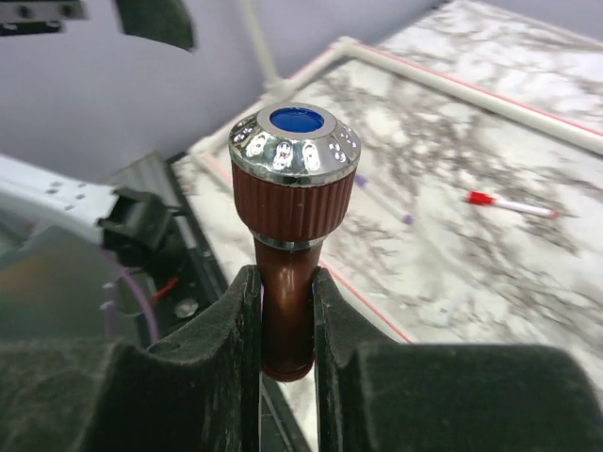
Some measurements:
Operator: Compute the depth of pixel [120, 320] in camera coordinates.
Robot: about 54.0 cm
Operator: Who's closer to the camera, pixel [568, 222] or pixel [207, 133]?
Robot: pixel [568, 222]
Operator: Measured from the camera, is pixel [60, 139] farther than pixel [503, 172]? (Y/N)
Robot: Y
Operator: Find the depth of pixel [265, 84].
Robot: about 69.6 cm
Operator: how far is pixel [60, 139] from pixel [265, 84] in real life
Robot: about 38.3 cm
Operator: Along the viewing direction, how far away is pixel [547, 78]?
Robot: about 59.2 cm
